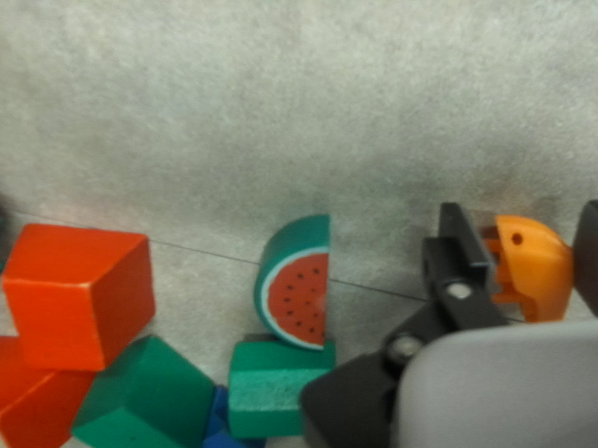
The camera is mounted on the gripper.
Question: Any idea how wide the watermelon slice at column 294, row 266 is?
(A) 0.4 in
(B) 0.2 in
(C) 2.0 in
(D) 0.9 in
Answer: (D) 0.9 in

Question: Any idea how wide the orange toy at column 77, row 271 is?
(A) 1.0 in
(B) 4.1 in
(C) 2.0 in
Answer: (C) 2.0 in

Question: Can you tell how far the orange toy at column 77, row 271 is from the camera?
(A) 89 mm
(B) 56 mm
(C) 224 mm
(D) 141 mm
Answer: (D) 141 mm

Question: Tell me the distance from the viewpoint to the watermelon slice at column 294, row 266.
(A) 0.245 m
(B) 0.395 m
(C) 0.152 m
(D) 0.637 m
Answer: (C) 0.152 m

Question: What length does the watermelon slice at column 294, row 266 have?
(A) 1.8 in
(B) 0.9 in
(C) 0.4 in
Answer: (A) 1.8 in

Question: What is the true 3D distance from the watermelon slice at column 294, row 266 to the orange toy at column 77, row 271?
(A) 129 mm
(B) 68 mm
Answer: (B) 68 mm

